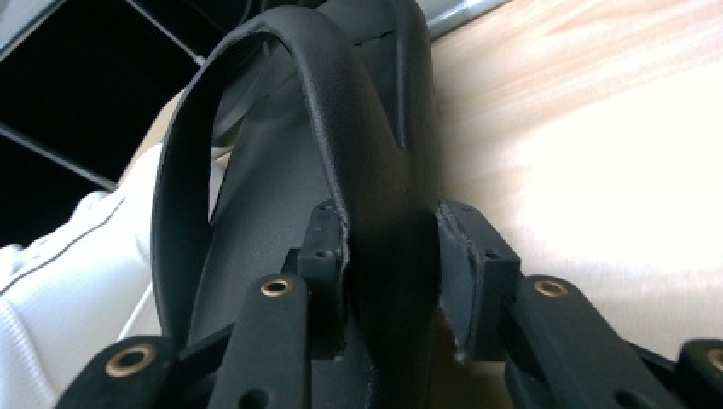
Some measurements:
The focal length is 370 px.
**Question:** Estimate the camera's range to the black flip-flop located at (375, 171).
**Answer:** 9 cm.

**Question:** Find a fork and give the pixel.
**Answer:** I can't tell, because I don't see any fork.

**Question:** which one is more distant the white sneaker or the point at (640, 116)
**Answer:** The white sneaker.

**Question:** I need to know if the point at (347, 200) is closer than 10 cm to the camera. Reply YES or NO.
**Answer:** YES.

